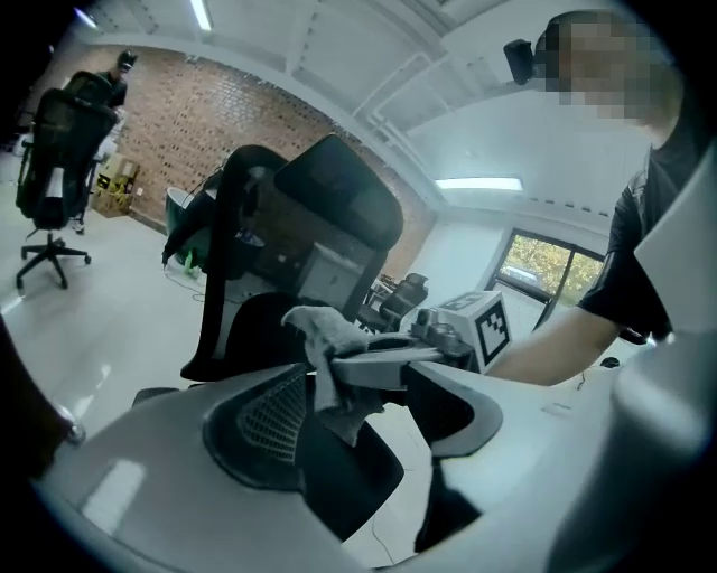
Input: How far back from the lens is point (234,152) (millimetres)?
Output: approximately 222 mm
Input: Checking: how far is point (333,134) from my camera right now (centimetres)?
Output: approximately 26.5 cm
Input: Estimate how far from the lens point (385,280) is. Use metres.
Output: approximately 3.028 m
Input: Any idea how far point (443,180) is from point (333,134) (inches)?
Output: approximately 94.6 in
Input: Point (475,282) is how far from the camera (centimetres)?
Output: approximately 215.1 cm
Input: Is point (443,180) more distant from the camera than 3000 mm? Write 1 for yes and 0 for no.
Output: 0
